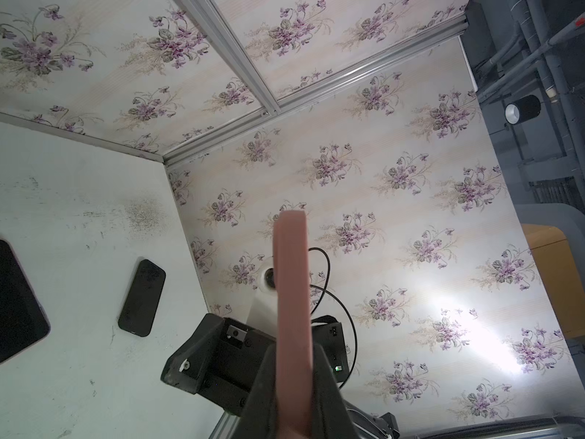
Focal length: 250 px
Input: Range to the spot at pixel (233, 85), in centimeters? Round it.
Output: 63 centimeters
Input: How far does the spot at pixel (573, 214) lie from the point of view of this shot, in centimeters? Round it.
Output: 179 centimeters
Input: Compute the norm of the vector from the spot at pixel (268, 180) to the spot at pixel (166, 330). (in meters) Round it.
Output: 0.48 meters
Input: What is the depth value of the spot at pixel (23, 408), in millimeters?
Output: 337 millimeters
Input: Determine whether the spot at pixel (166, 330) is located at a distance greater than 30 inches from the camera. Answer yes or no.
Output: no
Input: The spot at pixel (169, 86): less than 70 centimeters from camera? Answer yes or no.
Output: yes
